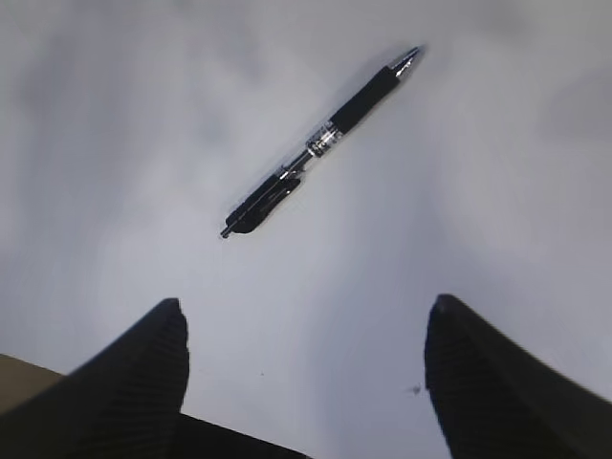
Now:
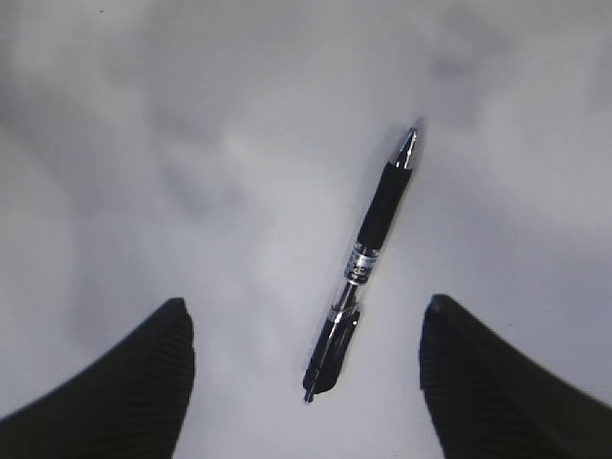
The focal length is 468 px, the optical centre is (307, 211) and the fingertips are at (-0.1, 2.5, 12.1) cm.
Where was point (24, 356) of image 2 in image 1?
out of view
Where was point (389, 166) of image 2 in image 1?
[385, 70]
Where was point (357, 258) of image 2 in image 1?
[323, 133]
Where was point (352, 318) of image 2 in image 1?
[292, 183]
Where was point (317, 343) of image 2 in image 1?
[254, 192]
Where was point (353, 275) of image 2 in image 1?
[313, 146]
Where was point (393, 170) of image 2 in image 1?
[385, 75]
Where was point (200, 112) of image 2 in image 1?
out of view
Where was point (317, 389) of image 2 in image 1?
[238, 229]
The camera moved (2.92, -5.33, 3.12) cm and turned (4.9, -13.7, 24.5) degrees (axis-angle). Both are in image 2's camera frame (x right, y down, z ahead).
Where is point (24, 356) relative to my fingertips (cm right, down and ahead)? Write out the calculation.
In image 1: out of view, so can't triangulate
Depth ≈ 30.7 cm
Right of the camera ≈ -18.4 cm
Down from the camera ≈ 9.4 cm
Offset = (right, down, depth) − fingertips = (-18.4, 9.4, 30.7) − (-0.1, 2.5, 12.1) = (-18.3, 6.9, 18.6) cm
Between the fingers? no
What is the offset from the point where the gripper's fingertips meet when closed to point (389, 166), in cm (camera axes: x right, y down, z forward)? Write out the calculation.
In image 1: (385, 70)
Lens distortion: small
Without the rotation = (385, 70) rotated by (-4.9, 13.7, -24.5) degrees = (439, 61)
Parallax in y = 61 − 166 = -105 px
Pixels from centre = 61 − 211 = -150 px
Depth = (focal length × move down − pixels from centre × move ahead) / parallax = (468 × (-5.33) − (-150) × 3.12) / (-105) = (-2494.44 − (-468)) / (-105) = -2026.44 / (-105) = 19.3 cm
Right of the camera = (x − centre x) × depth / focal length = (389 − 307) × 19.3 / 468 = 3.4 cm
Down from the camera = (y − centre y) × depth / focal length = (166 − 211) × 19.3 / 468 = -1.9 cm
Offset = (right, down, depth) − fingertips = (3.4, -1.9, 19.3) − (-0.1, 2.5, 12.1) = (3.5, -4.4, 7.2) cm
Between the fingers? no
